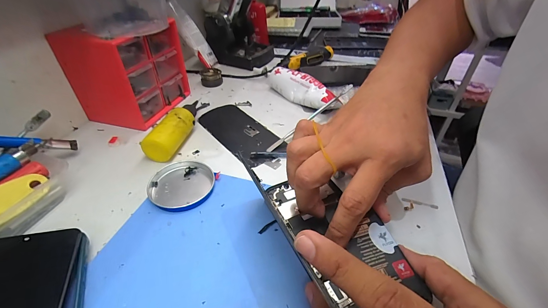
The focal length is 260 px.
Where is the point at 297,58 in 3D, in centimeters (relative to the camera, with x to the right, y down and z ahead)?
(4.8, -19.4, 52.2)

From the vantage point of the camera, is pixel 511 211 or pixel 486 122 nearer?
pixel 511 211

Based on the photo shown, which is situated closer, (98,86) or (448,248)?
(448,248)

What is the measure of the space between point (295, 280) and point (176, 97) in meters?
0.354

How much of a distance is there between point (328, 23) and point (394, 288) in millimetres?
790

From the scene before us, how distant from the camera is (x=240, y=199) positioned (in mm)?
260

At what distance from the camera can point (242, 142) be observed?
34.1cm

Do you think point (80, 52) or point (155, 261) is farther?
point (80, 52)

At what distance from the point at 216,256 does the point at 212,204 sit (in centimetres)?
5.6

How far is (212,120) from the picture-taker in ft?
1.249

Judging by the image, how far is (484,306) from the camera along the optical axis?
0.485 feet

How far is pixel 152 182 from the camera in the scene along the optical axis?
27.3cm

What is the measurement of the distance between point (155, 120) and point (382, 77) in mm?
309

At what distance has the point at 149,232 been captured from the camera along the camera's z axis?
0.231 meters

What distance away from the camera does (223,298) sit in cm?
18.9

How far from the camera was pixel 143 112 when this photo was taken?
38.5 cm

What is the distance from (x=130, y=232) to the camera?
0.232m

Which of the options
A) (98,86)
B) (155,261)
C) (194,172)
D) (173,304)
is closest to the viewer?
(173,304)

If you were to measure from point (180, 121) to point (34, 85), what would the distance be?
186mm

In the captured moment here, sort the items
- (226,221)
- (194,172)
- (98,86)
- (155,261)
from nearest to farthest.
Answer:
(155,261), (226,221), (194,172), (98,86)

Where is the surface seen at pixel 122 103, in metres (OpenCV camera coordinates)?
(-0.206, -0.069, 0.352)

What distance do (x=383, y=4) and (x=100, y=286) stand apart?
1085mm

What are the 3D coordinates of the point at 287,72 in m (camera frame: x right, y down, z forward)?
(0.022, -0.138, 0.437)
